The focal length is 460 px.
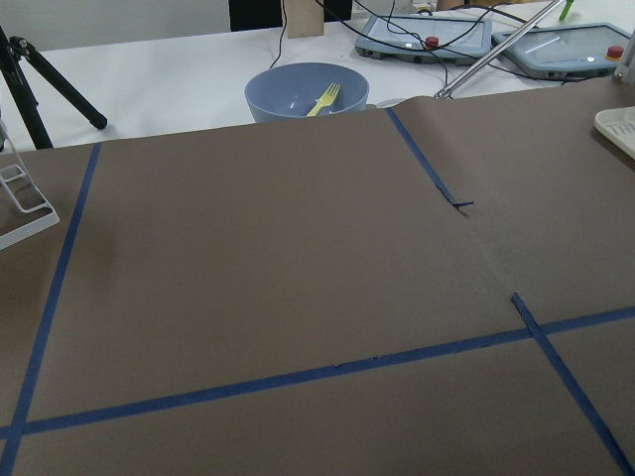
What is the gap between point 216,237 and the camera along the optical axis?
46.5cm

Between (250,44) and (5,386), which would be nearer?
(5,386)

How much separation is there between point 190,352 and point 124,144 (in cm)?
34.7

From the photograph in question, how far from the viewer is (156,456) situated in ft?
1.018

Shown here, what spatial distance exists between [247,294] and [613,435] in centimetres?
29.5

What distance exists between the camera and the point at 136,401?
340 millimetres

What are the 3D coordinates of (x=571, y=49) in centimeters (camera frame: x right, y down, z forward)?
(53.2, -40.4, 96.7)

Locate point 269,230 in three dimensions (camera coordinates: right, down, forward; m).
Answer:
(-0.050, -0.010, 0.470)

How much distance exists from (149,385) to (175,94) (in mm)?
723

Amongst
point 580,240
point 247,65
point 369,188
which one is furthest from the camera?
point 247,65

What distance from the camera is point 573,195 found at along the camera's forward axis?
0.500 m

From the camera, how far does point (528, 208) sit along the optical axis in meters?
0.487

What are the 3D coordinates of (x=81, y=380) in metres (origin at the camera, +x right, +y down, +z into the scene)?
(-0.181, 0.107, 0.353)

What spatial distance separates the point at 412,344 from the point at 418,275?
7.6cm

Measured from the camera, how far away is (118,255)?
0.451m

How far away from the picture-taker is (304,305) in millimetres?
400

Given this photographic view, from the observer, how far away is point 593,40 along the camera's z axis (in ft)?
3.273

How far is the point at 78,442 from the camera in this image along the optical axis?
318mm

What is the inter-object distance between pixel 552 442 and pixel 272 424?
19.1cm

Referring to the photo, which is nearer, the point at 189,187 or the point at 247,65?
the point at 189,187

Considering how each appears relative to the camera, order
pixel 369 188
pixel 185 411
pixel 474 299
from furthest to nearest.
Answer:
1. pixel 369 188
2. pixel 474 299
3. pixel 185 411

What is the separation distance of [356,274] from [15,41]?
2.047ft

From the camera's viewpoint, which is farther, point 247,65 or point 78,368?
point 247,65
